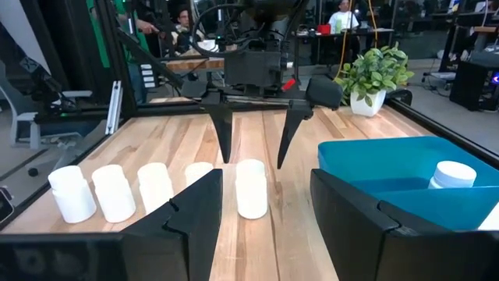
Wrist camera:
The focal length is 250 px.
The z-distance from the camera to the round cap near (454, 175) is 278 millimeters.
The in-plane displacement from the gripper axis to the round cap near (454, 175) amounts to 218 millimeters right and 80 millimeters down.
